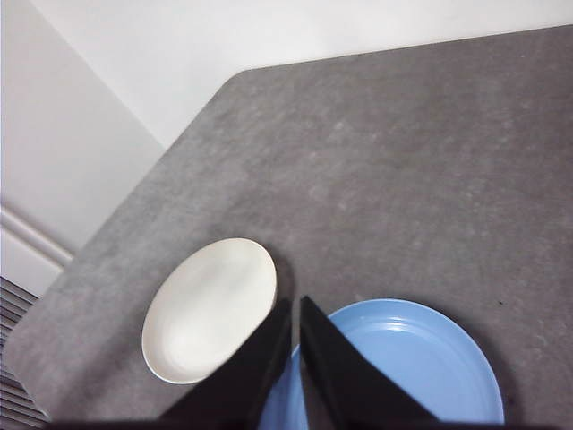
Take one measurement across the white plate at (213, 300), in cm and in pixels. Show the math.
True size ≈ 19.9 cm
Edges: (151, 370), (261, 247)
Size in the image = √((261 - 151)² + (370 - 247)²) = 165 px
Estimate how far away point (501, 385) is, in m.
0.34
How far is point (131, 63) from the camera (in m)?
1.19
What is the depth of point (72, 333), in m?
0.64
